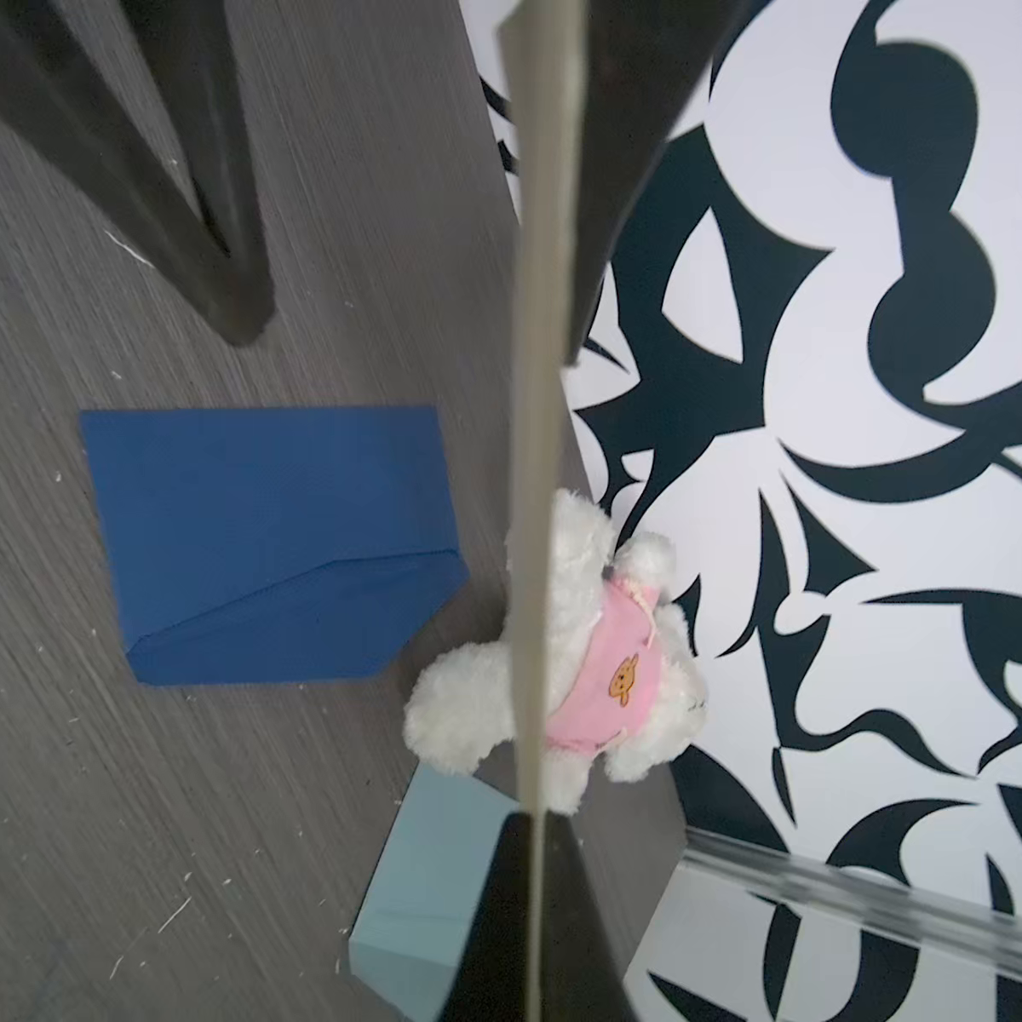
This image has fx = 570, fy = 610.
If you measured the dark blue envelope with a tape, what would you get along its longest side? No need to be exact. I'd guess 211 millimetres.
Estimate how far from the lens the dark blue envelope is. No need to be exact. The depth is 336 millimetres.
